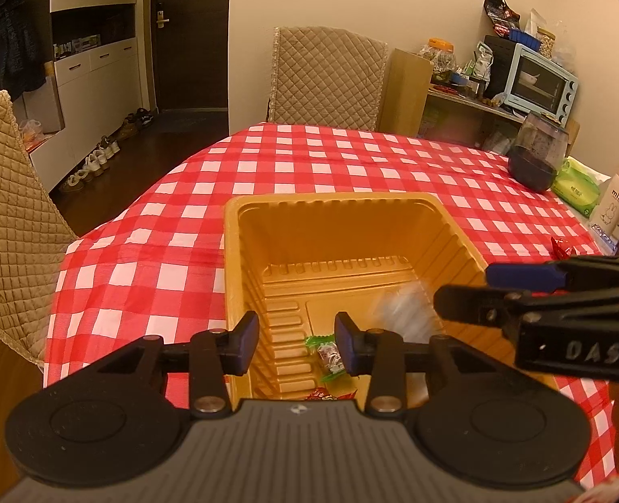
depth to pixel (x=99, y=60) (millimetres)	1525
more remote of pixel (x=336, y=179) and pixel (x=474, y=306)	pixel (x=336, y=179)
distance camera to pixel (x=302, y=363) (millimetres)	221
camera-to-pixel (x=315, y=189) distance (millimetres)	399
